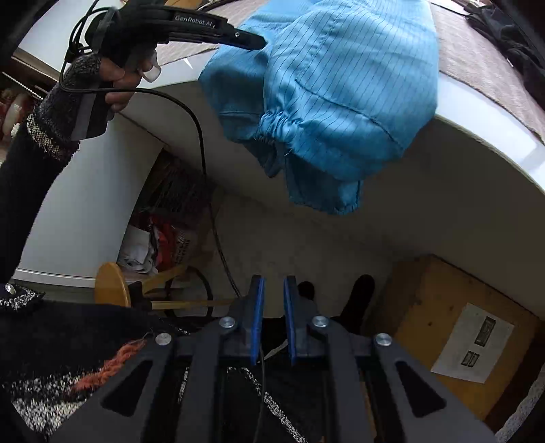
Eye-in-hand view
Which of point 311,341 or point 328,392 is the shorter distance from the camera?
Closer: point 328,392

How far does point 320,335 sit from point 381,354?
1.2 in

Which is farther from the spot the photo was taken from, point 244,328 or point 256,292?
That would be point 256,292.

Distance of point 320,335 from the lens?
Maybe 3.4 in.

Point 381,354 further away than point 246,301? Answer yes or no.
No

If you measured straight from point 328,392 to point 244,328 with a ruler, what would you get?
I get 1.7 in.

